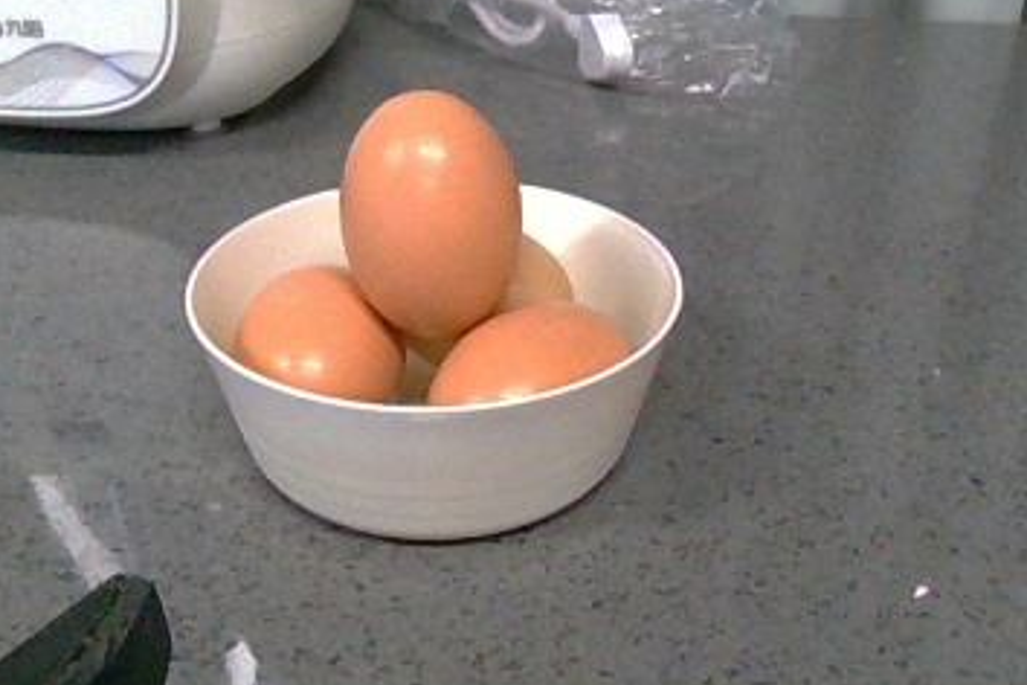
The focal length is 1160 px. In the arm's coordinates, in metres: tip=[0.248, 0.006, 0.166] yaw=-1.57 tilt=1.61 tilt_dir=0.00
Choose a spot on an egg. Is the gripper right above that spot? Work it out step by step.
Egg: pixel (430, 210)
Where the gripper would land: below the picture
Gap right in the picture ~ -0.029 m
Gap up in the picture ~ 0.165 m
Picture right, in the arm's axes = (cos(yaw), sin(yaw)) = (cos(-1.57), sin(-1.57)) = (0.001, -1.000)
Picture up, in the arm's axes = (-sin(yaw), cos(yaw)) = (1.000, 0.001)
Move = gap right * picture right + gap up * picture up = -0.029 * (0.001, -1.000) + 0.165 * (1.000, 0.001) = (0.165, 0.029) m
Target = tip + move = (0.248, 0.006) + (0.165, 0.029) = (0.413, 0.035) m
Length of the move = sqrt(0.165**2 + 0.029**2) = 0.168 m
Lined up (within 0.02 m)? 0.168 >= 0.02, so no
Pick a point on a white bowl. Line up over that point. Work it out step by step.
White bowl: pixel (439, 471)
Where the gripper would land: below the picture
Gap right in the picture ~ -0.027 m
Gap up in the picture ~ 0.127 m
Picture right, in the arm's axes = (cos(yaw), sin(yaw)) = (cos(-1.57), sin(-1.57)) = (0.001, -1.000)
Picture up, in the arm's axes = (-sin(yaw), cos(yaw)) = (1.000, 0.001)
Move = gap right * picture right + gap up * picture up = -0.027 * (0.001, -1.000) + 0.127 * (1.000, 0.001) = (0.127, 0.027) m
Target = tip + move = (0.248, 0.006) + (0.127, 0.027) = (0.375, 0.033) m
Length of the move = sqrt(0.127**2 + 0.027**2) = 0.130 m
Lined up before moving (within 0.02 m)? 0.130 >= 0.02, so no
